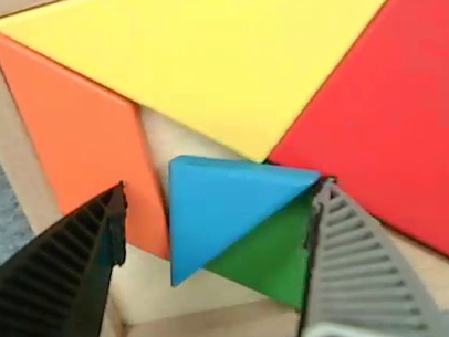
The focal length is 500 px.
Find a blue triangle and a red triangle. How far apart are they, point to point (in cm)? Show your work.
Blue triangle: at (220, 198), depth ≈ 11.5 cm
Red triangle: at (389, 126), depth ≈ 11.3 cm
Difference in the image plane ≈ 4.1 cm
Depth difference = 11.5 - 11.3 = 0.2 cm
Straight-line distance = sqrt(difference in the image plane^2 + depth difference^2) = sqrt(4.1^2 + 0.2^2) = 4.1 cm
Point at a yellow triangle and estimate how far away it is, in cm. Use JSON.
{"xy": [225, 41], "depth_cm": 10.5}
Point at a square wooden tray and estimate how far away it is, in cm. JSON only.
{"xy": [156, 320], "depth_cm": 15.3}
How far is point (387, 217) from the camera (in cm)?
12.4
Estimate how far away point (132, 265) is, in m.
0.143
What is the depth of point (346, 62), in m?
0.106
